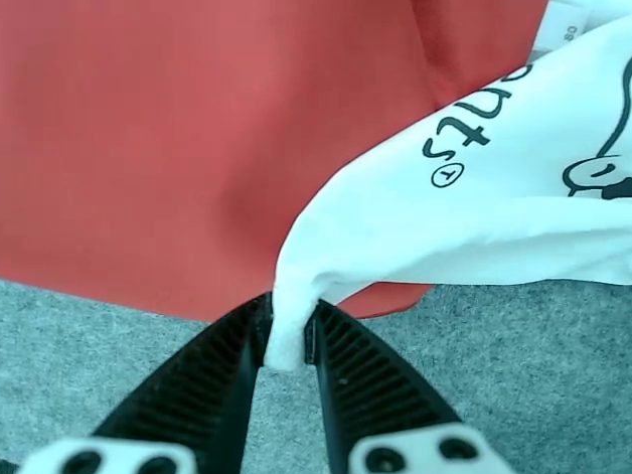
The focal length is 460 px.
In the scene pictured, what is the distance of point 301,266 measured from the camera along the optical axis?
13.0 centimetres

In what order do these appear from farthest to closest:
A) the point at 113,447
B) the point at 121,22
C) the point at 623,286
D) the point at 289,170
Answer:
1. the point at 623,286
2. the point at 289,170
3. the point at 121,22
4. the point at 113,447

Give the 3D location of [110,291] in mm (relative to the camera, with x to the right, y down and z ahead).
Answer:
(-57, 15, 126)

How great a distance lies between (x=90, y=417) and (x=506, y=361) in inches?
8.62

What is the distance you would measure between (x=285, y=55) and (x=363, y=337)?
7.0 centimetres

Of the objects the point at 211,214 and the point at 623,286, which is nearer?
the point at 211,214

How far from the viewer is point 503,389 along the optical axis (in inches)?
9.11

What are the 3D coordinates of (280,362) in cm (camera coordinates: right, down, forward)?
(-1.0, 3.4, 12.5)

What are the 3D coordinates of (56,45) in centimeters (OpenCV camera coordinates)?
(-5.7, -4.2, 9.9)

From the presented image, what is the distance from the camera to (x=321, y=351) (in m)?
0.108

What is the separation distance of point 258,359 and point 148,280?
0.038 m

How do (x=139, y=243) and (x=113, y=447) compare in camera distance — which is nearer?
(x=113, y=447)

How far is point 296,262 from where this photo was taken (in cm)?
13.0

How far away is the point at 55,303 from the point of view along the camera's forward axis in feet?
0.743

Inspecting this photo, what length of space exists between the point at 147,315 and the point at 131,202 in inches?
5.14

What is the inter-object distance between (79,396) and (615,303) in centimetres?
27.0

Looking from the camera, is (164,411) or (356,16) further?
(356,16)

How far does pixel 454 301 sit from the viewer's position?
8.61 inches

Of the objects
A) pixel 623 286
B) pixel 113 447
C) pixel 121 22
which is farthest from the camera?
pixel 623 286

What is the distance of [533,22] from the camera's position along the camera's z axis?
0.495 feet

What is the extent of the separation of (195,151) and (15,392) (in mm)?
215

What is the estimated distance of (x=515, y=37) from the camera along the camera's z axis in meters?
0.153

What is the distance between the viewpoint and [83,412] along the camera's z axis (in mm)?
246
